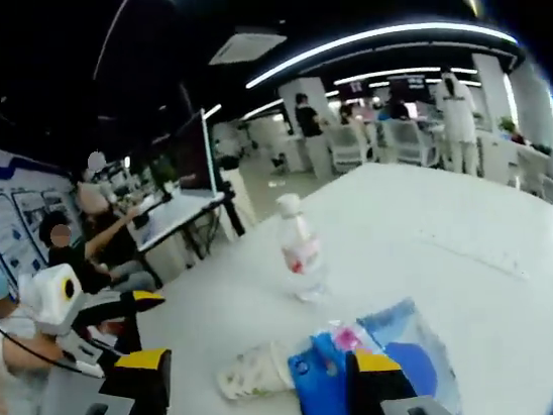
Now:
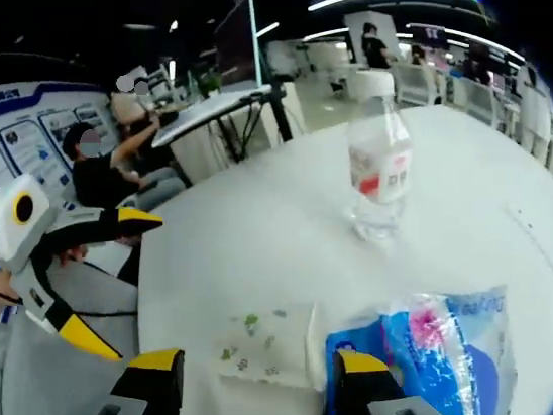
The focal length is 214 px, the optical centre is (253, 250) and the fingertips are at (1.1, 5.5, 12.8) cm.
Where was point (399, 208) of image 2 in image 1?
[322, 272]
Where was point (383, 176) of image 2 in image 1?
[303, 258]
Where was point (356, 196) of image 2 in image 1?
[291, 274]
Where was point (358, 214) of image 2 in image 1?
[295, 284]
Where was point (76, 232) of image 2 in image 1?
[104, 309]
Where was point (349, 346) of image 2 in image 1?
[303, 363]
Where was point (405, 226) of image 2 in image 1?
[330, 282]
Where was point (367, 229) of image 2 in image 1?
[303, 293]
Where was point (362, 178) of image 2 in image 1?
[291, 262]
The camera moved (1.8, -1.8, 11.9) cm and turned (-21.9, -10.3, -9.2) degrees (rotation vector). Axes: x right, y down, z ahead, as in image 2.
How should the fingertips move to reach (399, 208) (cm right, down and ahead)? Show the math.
In image 1: (322, 272)
Lens distortion: too large to triangulate
Depth ≈ 17.4 cm
Right of the camera ≈ 14.5 cm
Down from the camera ≈ -4.2 cm
Offset = (right, down, depth) - fingertips = (14.5, -4.2, 17.4) - (1.1, 5.5, 12.8) = (13.4, -9.7, 4.6) cm
Between the fingers? no
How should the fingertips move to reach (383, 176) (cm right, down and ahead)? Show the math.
In image 1: (303, 258)
Lens distortion: too large to triangulate
Depth ≈ 14.6 cm
Right of the camera ≈ 10.8 cm
Down from the camera ≈ -6.2 cm
Offset = (right, down, depth) - fingertips = (10.8, -6.2, 14.6) - (1.1, 5.5, 12.8) = (9.7, -11.7, 1.8) cm
Between the fingers? no
